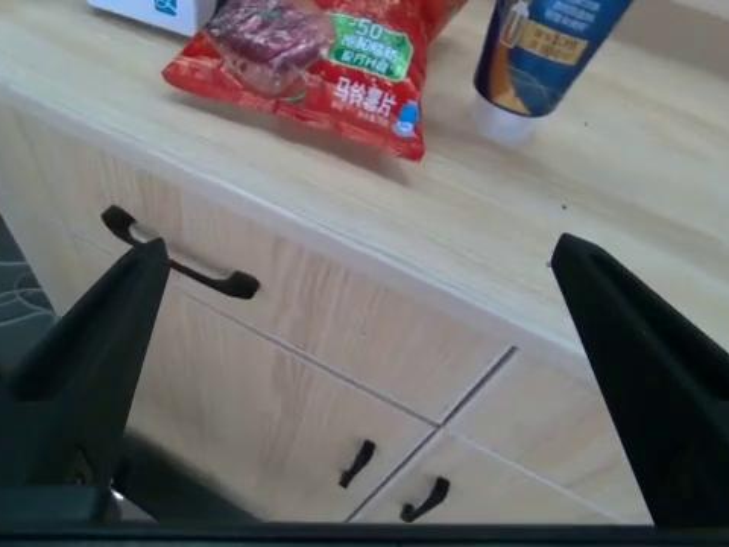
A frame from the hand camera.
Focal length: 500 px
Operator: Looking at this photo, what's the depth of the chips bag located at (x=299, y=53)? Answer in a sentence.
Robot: Seen from the camera, the chips bag located at (x=299, y=53) lies at a depth of 300 millimetres.
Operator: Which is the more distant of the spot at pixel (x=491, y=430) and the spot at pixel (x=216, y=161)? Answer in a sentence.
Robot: When the spot at pixel (x=491, y=430) and the spot at pixel (x=216, y=161) are compared by camera distance, the farther is the spot at pixel (x=491, y=430).
